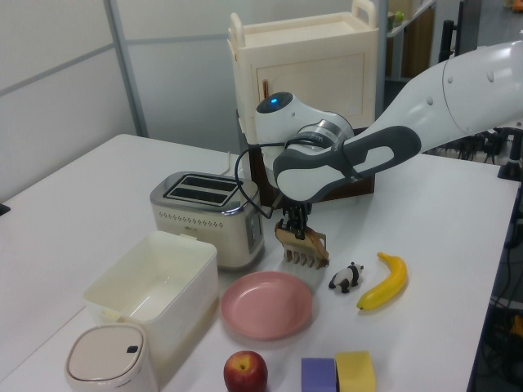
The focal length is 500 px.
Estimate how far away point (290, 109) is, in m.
0.857
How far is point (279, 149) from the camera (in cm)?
89.8
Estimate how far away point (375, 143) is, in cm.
71.0
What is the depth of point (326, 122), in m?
0.851
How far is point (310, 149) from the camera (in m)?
0.804
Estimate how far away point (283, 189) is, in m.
0.825
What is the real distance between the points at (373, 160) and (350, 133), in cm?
15.1
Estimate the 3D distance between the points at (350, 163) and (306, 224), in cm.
37.3
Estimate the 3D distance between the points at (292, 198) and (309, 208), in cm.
26.7
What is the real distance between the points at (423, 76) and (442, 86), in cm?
4.4
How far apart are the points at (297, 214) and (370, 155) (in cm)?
34.5
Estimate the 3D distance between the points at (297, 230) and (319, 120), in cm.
29.2
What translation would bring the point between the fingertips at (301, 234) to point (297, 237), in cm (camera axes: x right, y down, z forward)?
-1.2, 0.4, -1.7
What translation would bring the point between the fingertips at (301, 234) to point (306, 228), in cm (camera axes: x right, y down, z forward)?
1.0, -1.6, -1.3
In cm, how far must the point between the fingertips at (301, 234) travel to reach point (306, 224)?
3.4
